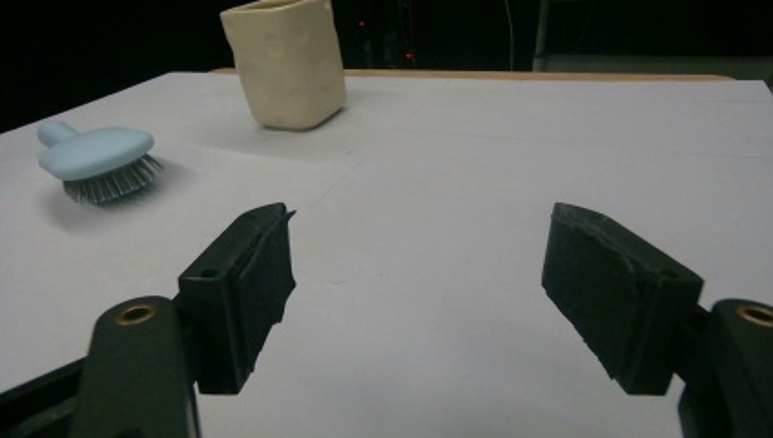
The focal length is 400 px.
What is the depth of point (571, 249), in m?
0.085
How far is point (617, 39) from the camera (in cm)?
141.6
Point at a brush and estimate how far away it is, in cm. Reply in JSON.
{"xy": [101, 161], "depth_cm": 27.1}
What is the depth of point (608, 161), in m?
0.269
